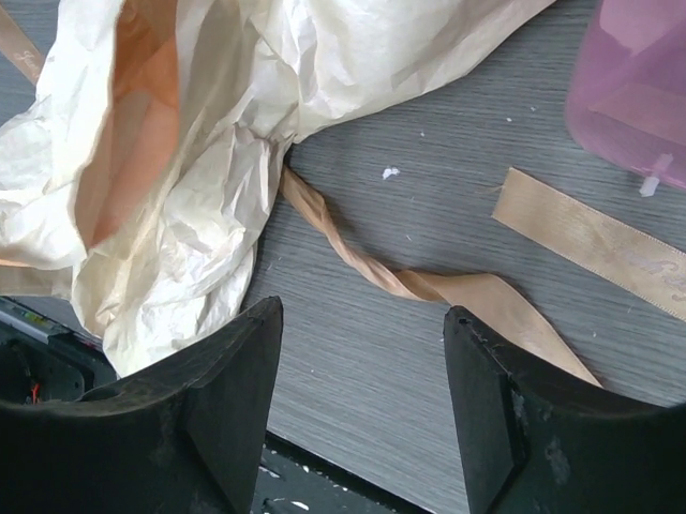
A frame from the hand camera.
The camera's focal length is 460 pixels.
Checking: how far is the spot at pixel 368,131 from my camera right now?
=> Around 25.9 centimetres.
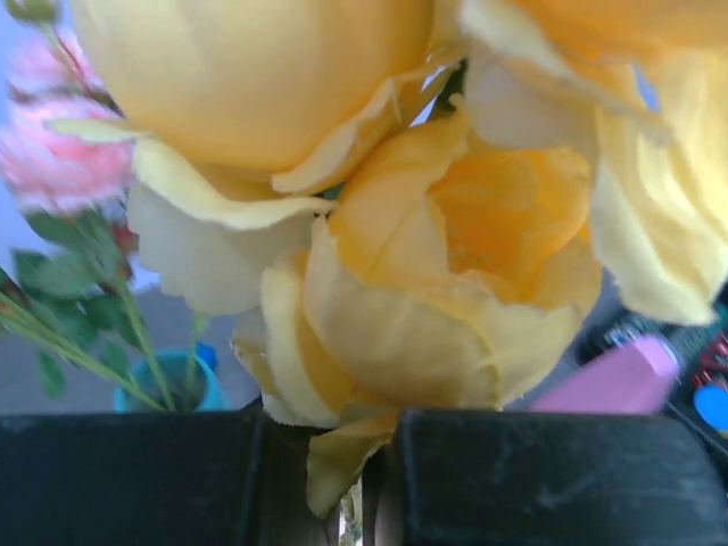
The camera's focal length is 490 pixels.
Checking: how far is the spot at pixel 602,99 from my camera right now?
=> Around 6.3 centimetres.
